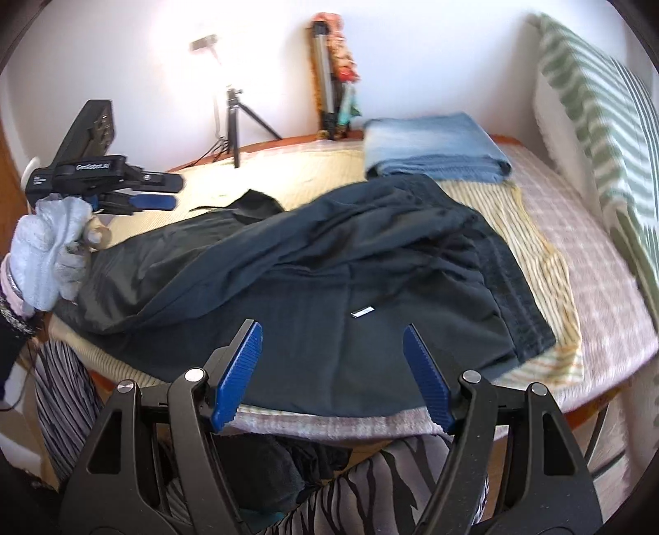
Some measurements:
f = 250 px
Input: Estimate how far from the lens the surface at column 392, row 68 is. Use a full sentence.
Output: Relative to the camera, the surface at column 392, row 68 sits at a depth of 47.3 cm.
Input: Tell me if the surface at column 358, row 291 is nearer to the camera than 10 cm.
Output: no
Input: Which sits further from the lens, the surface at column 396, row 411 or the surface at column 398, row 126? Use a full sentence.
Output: Out of the surface at column 398, row 126 and the surface at column 396, row 411, the one further from the camera is the surface at column 398, row 126.
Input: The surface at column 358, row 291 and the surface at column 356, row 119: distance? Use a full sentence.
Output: A straight line from the surface at column 358, row 291 to the surface at column 356, row 119 would be 50.5 cm long.
